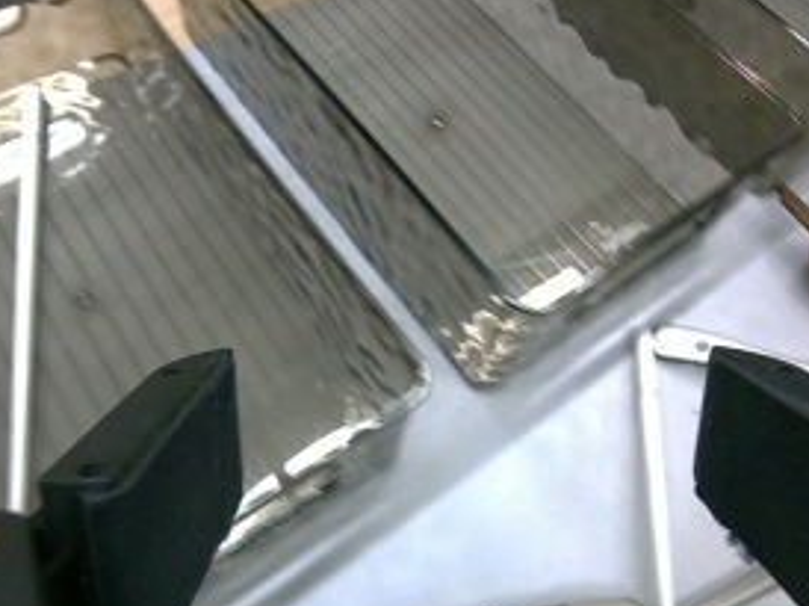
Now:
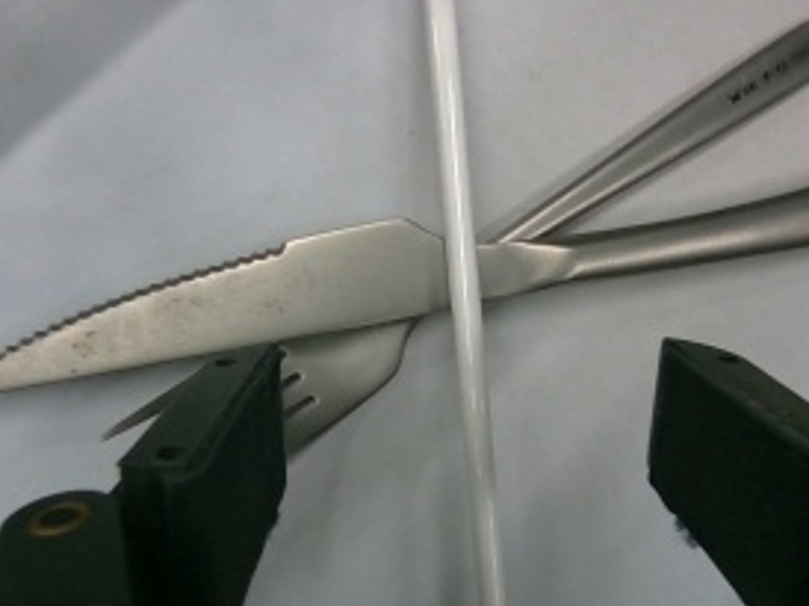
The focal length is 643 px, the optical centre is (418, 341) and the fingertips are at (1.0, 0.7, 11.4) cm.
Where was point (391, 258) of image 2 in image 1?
out of view
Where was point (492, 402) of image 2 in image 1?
out of view
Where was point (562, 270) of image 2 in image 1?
out of view
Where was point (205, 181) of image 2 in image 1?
[515, 552]
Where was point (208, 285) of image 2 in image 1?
out of view
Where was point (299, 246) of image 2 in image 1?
out of view
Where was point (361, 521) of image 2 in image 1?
out of view
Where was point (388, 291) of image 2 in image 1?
out of view
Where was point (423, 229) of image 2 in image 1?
out of view
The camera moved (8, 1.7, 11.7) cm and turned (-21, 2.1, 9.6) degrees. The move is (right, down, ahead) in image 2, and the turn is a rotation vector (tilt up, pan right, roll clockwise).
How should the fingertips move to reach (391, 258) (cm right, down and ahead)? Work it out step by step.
Same point in image 1: out of view, so can't triangulate
Depth: about 13.5 cm
Right of the camera = (x - centre x) * depth / focal length = (391 - 418) * 13.5 / 643 = -0.6 cm
Down from the camera = (y - centre y) * depth / focal length = (258 - 341) * 13.5 / 643 = -1.7 cm
From the fingertips = (right, down, depth) - fingertips = (-0.6, -1.7, 13.5) - (1.0, 0.7, 11.4) = (-1.6, -2.4, 2.1) cm
Would the fingertips close on that exact spot? no
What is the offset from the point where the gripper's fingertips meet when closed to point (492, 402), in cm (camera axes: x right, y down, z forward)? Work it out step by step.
Same point in image 1: out of view, so can't triangulate
Depth: about 14.4 cm
Right of the camera = (x - centre x) * depth / focal length = (492 - 418) * 14.4 / 643 = 1.7 cm
Down from the camera = (y - centre y) * depth / focal length = (402 - 341) * 14.4 / 643 = 1.4 cm
From the fingertips = (right, down, depth) - fingertips = (1.7, 1.4, 14.4) - (1.0, 0.7, 11.4) = (0.7, 0.7, 3.0) cm
Would the fingertips close on that exact spot? no
